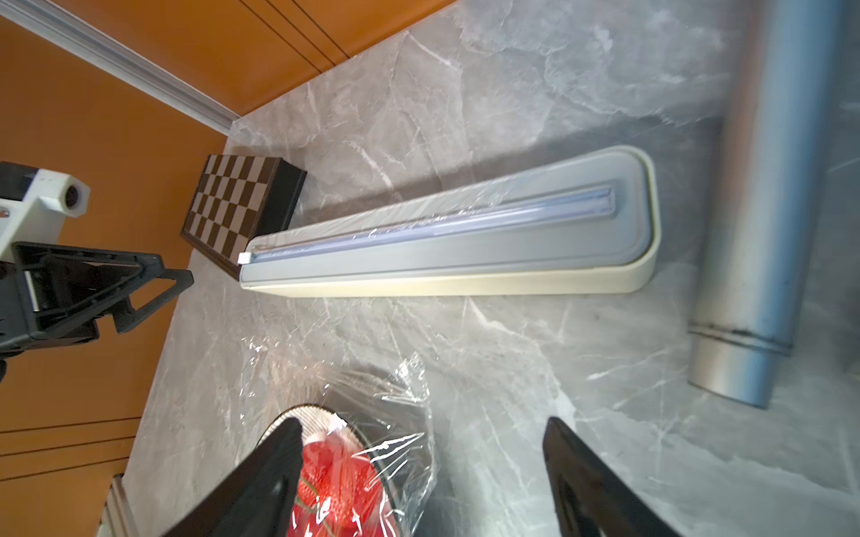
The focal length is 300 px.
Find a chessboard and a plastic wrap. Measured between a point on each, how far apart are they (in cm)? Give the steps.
Chessboard: pixel (246, 196), depth ≈ 43.0 cm
Plastic wrap: pixel (359, 407), depth ≈ 26.6 cm
Gap across the image ≈ 28.4 cm
Depth gap = 43.0 - 26.6 = 16.4 cm
Straight-line distance = sqrt(gap across the image^2 + depth gap^2) = sqrt(28.4^2 + 16.4^2) = 32.8 cm
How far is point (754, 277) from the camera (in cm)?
12.2
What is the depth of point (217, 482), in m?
0.37
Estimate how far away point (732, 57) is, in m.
0.17
